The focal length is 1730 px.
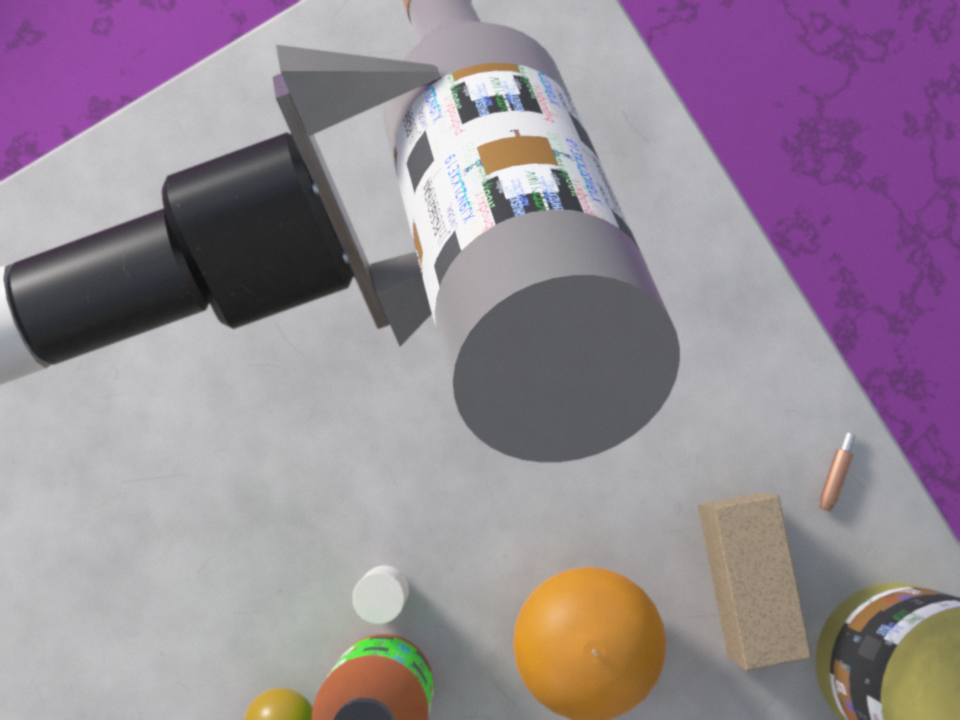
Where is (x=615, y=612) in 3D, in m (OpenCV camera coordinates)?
(0.070, 0.130, 0.888)

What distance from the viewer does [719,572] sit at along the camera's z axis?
92.1 centimetres

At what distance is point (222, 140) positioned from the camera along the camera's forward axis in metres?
0.973

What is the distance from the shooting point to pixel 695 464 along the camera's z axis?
0.962 metres

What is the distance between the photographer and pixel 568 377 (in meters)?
0.567

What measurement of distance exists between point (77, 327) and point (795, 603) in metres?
0.410

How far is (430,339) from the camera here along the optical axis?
96.6cm

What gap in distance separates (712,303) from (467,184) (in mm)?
391

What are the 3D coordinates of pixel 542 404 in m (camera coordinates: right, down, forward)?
(0.021, 0.015, 0.572)

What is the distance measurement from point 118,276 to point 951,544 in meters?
0.514

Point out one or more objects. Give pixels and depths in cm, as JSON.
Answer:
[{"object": "box", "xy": [754, 581], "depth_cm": 89.2}, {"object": "cylinder", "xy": [380, 595], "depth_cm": 89.7}]

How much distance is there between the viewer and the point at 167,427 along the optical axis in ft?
3.159

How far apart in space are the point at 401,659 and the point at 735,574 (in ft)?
0.583

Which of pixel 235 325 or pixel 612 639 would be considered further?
pixel 612 639

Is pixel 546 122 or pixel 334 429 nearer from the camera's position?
pixel 546 122

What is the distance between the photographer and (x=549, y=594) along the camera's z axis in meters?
0.902

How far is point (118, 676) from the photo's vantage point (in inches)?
37.58
